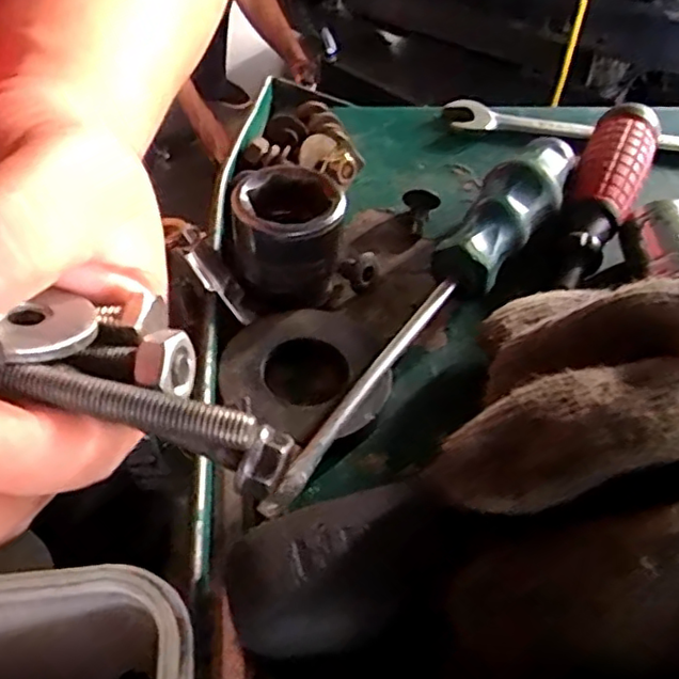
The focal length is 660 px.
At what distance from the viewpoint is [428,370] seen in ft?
0.68

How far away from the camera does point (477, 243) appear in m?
0.21

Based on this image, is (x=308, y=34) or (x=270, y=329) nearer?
(x=270, y=329)

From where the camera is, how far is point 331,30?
175.0 centimetres

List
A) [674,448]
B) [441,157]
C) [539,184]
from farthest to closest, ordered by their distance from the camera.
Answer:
[441,157]
[539,184]
[674,448]

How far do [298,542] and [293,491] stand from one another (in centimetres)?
2.6

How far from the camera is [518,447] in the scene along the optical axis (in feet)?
0.45

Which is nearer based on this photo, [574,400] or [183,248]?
[574,400]

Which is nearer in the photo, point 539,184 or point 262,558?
point 262,558

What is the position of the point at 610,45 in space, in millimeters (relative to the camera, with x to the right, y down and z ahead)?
(507, -551, 1234)

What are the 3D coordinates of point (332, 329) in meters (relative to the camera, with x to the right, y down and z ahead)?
(-0.002, -0.003, 0.201)

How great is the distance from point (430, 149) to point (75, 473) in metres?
0.21

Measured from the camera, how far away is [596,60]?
131.0cm

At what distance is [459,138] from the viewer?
0.964 ft

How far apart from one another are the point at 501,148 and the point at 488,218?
81 millimetres

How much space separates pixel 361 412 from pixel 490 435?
0.05 metres

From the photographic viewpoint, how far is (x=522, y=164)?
0.23 m

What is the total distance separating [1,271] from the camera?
0.12 meters

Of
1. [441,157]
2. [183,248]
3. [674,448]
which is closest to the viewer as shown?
[674,448]

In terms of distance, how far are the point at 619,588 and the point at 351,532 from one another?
0.175 ft

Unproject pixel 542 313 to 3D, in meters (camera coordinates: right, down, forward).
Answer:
(0.061, -0.008, 0.199)

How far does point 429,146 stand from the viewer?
0.29 meters
